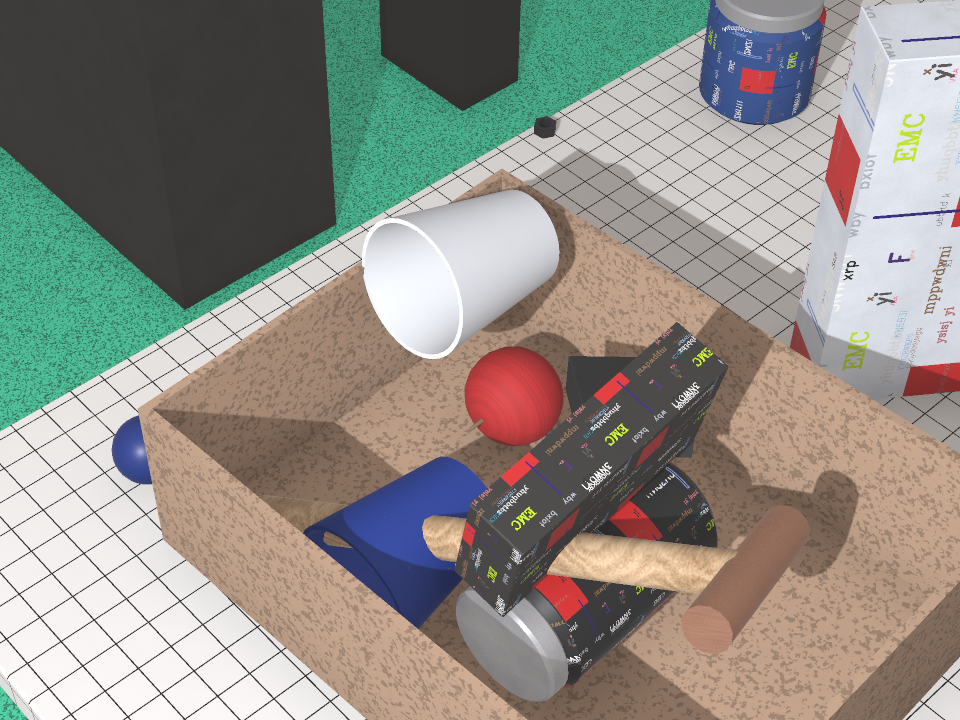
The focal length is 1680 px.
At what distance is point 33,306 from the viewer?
236.7 centimetres

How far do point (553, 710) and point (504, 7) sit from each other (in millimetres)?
1817

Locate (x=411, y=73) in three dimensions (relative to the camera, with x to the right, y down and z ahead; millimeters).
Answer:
(-112, -466, 2742)

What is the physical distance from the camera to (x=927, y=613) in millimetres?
863

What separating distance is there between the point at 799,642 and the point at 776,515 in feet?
0.45

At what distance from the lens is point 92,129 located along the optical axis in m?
2.29

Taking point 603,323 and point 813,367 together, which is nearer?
point 813,367

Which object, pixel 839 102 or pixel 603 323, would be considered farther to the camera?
pixel 839 102

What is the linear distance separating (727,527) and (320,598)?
11.01 inches

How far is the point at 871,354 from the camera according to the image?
109.6cm

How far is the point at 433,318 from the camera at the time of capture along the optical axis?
1.05 meters

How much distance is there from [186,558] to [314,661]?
0.12 metres

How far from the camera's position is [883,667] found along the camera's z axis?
2.786ft

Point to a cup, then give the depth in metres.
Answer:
[478, 259], 0.991 metres

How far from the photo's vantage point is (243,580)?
0.98 m

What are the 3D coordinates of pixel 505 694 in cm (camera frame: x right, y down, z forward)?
(1.5, 19.1, 96.2)

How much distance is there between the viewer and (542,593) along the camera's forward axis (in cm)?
91.2

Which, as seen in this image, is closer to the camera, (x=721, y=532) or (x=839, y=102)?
(x=721, y=532)
